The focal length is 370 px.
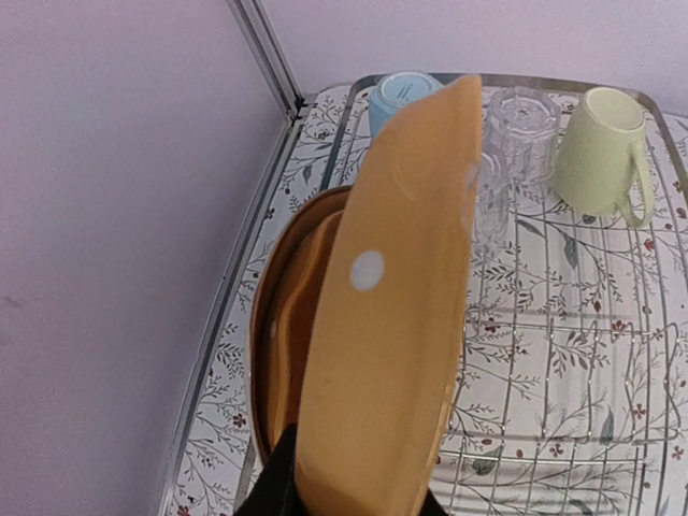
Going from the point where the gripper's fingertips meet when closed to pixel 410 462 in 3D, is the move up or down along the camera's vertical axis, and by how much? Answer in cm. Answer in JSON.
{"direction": "up", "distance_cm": 1.9}

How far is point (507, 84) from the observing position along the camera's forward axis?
0.964 ft

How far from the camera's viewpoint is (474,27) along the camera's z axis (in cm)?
38.1

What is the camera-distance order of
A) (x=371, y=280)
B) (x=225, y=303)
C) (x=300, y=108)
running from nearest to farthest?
(x=371, y=280) < (x=225, y=303) < (x=300, y=108)

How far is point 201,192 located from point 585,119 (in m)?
0.399

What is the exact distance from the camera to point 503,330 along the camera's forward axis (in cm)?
30.0

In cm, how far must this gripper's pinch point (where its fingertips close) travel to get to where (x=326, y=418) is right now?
3.8

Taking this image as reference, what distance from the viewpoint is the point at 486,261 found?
0.334 meters

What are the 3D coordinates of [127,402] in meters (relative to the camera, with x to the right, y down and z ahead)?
(-0.214, 0.150, 0.305)

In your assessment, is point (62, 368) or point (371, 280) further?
point (62, 368)

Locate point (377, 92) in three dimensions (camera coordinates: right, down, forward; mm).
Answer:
(31, -131, 280)

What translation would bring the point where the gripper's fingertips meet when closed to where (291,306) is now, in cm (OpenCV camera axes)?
(-1.9, -3.1, 4.5)

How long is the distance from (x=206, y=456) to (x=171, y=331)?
140 mm

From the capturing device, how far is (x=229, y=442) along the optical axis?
31.3 centimetres

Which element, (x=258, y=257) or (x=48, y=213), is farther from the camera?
(x=258, y=257)

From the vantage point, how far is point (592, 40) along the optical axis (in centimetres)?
33.3

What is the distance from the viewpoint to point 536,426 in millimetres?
252

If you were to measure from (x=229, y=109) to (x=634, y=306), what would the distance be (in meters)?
0.514

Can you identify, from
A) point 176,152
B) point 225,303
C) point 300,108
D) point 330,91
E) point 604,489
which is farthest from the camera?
point 300,108

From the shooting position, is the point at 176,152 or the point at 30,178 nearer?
the point at 30,178

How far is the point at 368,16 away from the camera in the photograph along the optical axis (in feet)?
1.336

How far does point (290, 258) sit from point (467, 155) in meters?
0.100

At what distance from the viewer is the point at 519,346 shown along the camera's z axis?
289 mm

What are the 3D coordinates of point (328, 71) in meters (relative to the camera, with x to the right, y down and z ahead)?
(-0.018, -0.273, 0.505)

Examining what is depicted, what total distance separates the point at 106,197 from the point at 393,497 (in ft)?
1.086

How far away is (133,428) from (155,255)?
184 millimetres

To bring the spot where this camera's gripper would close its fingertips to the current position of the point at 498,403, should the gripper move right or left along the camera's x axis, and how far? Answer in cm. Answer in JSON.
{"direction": "right", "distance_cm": 13.2}
